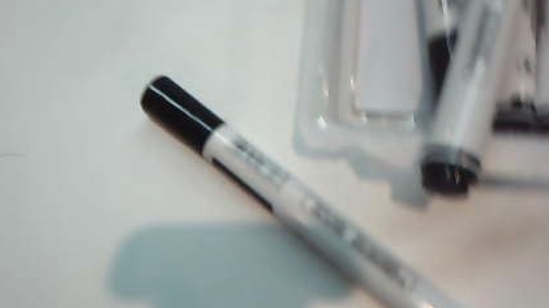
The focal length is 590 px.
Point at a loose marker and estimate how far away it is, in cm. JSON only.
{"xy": [316, 223], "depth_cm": 19.4}
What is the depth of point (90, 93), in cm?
23.1
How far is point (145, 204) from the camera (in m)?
0.220
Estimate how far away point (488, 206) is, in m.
0.198
